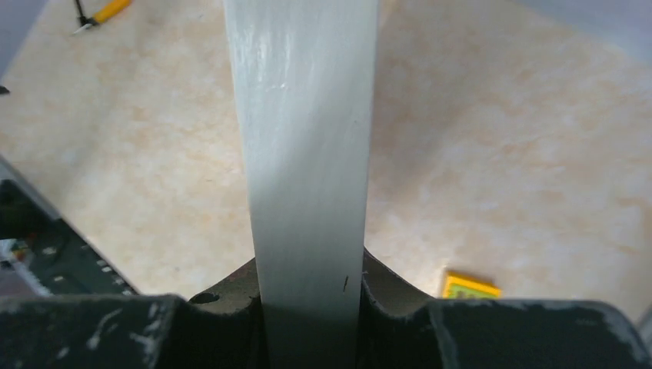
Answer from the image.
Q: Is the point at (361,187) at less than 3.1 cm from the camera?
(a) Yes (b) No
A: b
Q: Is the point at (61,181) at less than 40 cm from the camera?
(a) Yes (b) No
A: b
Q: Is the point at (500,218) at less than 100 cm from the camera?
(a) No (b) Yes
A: b
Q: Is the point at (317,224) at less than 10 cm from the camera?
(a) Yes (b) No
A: a
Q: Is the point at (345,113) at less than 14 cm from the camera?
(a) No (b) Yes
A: b
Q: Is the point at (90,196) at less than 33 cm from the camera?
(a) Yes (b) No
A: b
